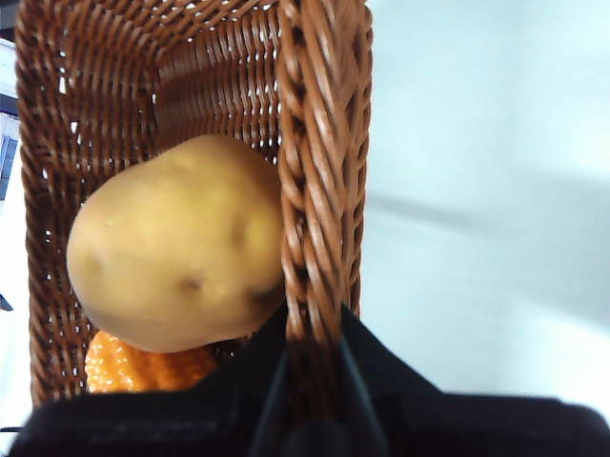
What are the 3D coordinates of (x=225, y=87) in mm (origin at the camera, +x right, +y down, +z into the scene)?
(-41, -66, 204)

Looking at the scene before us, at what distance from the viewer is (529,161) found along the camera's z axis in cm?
24.2

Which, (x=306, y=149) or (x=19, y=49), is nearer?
(x=306, y=149)

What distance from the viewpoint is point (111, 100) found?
0.732 feet

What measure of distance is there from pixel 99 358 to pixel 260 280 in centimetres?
8.3

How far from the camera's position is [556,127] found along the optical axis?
23.6 cm

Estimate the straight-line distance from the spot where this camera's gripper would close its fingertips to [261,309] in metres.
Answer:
0.017

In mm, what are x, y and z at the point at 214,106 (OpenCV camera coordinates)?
(-47, -59, 208)

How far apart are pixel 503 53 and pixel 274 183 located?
0.194 metres

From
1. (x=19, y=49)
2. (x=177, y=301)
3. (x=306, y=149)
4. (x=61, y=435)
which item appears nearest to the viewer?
(x=61, y=435)

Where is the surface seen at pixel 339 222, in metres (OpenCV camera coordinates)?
(0.007, -0.001, 0.104)

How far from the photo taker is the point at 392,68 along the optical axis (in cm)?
30.6

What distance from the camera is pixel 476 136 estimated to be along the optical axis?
0.262 metres

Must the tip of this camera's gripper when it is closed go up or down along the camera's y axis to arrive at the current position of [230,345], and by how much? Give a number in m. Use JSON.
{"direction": "down", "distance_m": 0.026}

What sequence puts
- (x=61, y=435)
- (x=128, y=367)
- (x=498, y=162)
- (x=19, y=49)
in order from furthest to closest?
(x=498, y=162) → (x=19, y=49) → (x=128, y=367) → (x=61, y=435)

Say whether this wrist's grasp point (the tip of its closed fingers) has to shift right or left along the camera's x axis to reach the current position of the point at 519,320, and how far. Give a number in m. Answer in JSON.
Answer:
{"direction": "right", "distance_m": 0.113}

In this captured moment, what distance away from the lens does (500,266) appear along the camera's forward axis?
0.801 ft

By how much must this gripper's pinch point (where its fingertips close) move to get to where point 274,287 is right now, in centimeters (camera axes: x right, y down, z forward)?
(-1.2, -0.7, 0.3)

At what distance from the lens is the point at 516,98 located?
9.87 inches

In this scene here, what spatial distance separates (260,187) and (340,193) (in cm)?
4.1

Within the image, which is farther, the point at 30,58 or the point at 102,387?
the point at 30,58

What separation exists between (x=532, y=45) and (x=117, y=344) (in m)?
0.265

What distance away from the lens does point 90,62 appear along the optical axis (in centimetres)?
21.2

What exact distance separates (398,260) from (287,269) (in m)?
0.191

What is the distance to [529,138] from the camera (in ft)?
0.798

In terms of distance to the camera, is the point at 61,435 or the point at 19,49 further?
the point at 19,49

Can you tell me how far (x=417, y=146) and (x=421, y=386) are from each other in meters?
0.225
